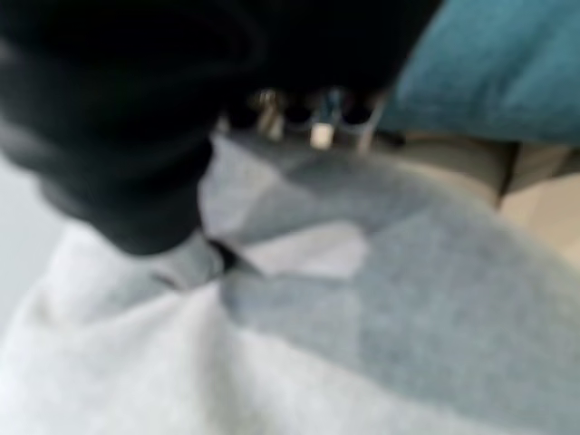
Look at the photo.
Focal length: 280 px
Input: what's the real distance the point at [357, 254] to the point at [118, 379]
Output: 9.2 centimetres
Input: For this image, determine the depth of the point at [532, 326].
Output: 8.0 centimetres
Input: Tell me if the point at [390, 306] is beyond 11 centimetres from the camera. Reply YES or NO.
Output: NO
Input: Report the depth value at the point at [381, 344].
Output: 8.3 centimetres
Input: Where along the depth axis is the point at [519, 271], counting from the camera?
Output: 8.5 centimetres
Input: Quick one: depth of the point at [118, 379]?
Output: 9.8 centimetres
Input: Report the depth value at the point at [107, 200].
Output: 6.1 centimetres
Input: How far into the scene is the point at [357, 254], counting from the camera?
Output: 9.5 centimetres
